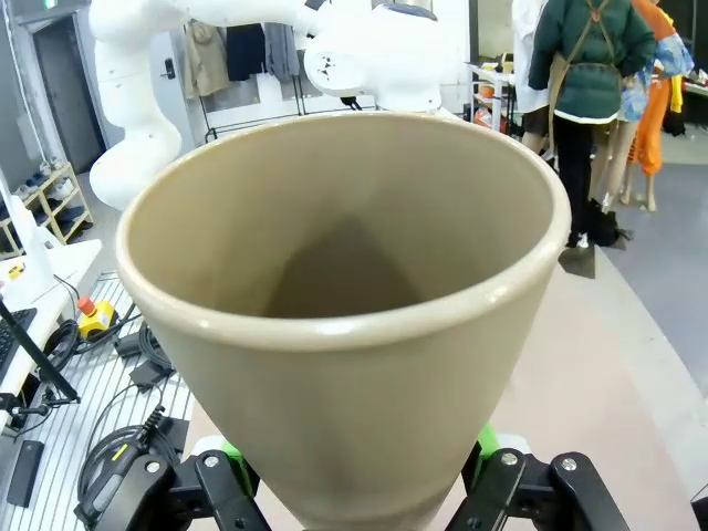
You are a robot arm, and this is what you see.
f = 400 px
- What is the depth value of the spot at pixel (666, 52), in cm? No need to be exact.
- about 121 centimetres
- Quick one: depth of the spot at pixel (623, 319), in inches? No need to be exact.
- about 61 inches
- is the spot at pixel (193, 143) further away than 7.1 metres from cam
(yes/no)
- no
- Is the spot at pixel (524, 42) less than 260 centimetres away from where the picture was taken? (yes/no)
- yes
